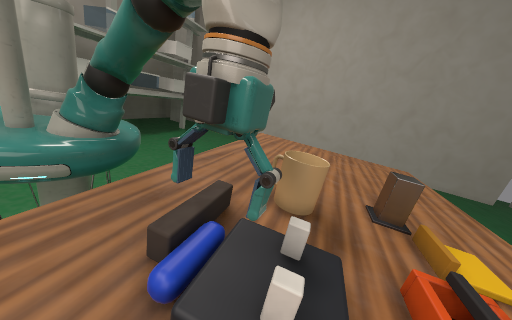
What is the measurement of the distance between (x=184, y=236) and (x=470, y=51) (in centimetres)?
545.3

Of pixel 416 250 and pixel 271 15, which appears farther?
pixel 416 250

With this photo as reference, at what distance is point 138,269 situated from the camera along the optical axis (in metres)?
0.248

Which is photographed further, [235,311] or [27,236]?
[27,236]

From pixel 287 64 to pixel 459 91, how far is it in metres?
3.366

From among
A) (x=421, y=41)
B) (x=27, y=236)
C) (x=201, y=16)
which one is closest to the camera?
(x=27, y=236)

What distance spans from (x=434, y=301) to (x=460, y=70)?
16.952 feet

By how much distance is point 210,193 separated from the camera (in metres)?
0.358

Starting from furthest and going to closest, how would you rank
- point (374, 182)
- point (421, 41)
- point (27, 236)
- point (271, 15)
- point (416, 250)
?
point (421, 41) > point (374, 182) > point (416, 250) > point (27, 236) > point (271, 15)

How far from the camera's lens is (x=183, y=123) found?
14.740 feet

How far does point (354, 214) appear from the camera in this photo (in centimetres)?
51.4

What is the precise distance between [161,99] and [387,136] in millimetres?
5597

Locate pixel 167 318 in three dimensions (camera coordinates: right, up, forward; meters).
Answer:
(-0.096, -0.172, 0.204)

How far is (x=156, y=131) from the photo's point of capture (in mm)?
3838

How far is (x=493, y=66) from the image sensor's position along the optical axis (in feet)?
10.968

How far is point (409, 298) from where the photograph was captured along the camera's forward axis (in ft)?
0.906

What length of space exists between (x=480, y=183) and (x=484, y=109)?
4.792ft

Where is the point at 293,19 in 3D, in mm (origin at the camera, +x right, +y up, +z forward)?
(832, 3116, 4177)

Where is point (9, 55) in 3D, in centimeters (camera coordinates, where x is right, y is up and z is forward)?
(-58.6, 24.8, 44.8)

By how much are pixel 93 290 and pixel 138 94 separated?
3718mm

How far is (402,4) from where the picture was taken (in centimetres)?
354.1

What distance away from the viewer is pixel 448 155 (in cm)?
384.5

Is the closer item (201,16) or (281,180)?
(281,180)
